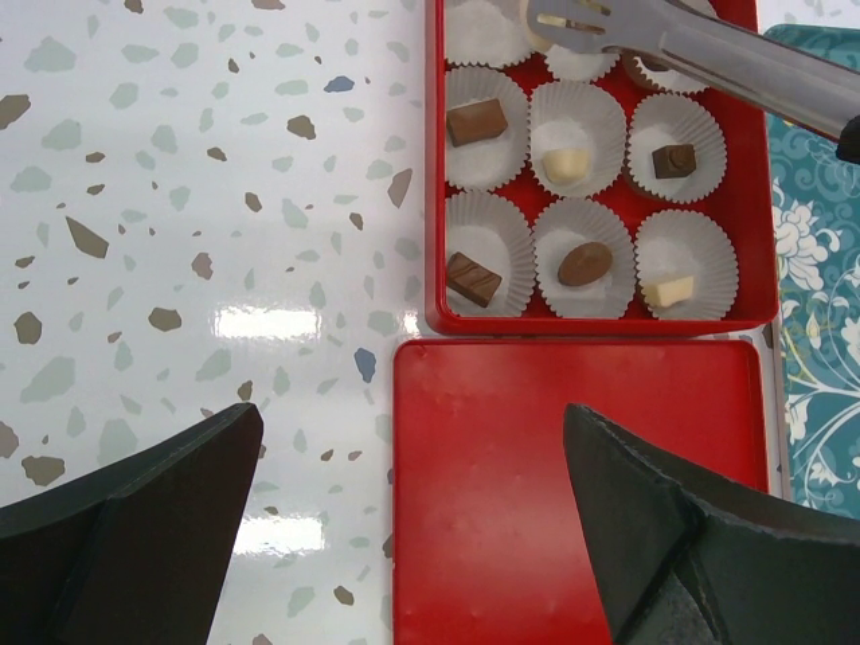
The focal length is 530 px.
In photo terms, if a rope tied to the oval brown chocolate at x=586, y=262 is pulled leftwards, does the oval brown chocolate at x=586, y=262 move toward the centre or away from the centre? toward the centre
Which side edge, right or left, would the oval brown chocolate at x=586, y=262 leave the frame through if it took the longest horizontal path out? left
